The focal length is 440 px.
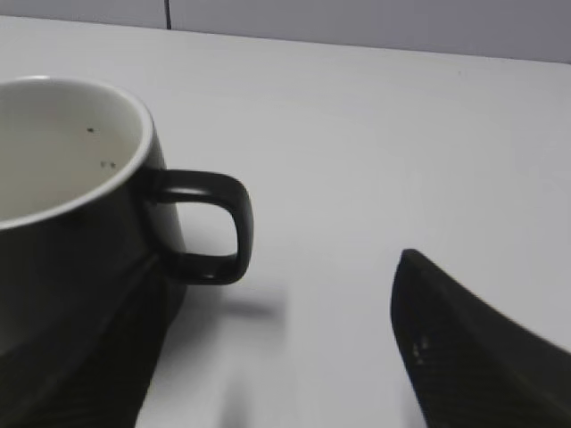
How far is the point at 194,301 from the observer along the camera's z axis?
19.1 cm

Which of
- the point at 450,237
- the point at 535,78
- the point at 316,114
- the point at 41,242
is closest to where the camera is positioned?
the point at 41,242

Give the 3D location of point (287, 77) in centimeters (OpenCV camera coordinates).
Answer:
(0.0, -9.2, 33.4)

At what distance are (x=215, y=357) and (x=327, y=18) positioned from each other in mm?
307

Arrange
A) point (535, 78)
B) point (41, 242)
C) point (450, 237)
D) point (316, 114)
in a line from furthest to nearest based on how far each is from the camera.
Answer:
point (535, 78), point (316, 114), point (450, 237), point (41, 242)

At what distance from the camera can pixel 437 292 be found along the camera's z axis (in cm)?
9.5

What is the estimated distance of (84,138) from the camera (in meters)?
0.177

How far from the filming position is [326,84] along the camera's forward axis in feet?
1.089

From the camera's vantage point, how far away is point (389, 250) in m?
0.221

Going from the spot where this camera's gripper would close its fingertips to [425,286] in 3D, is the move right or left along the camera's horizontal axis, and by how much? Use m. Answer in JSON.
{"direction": "right", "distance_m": 0.032}

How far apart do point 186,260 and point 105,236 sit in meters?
0.050

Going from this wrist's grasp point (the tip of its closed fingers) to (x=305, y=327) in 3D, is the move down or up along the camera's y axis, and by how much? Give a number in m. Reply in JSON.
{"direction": "down", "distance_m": 0.030}

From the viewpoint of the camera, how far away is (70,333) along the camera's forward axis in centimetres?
8.0

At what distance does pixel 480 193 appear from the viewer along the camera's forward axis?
0.258 metres

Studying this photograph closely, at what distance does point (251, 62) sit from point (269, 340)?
0.233m

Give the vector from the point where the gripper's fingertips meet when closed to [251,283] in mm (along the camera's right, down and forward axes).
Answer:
(-15, 14, 79)

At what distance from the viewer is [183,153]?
260 millimetres

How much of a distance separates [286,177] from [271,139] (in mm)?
37

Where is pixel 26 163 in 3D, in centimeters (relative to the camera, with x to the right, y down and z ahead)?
(-10.3, -1.4, 17.5)

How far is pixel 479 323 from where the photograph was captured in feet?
0.276

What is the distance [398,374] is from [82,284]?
123mm

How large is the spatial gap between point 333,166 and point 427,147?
6.9cm

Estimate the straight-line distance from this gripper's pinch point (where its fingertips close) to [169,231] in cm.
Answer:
5.9

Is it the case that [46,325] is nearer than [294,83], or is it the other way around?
[46,325]

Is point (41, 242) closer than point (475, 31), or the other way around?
point (41, 242)

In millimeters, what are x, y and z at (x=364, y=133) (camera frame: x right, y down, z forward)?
(51, -43, 291)

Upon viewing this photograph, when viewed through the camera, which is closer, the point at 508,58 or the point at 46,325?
the point at 46,325
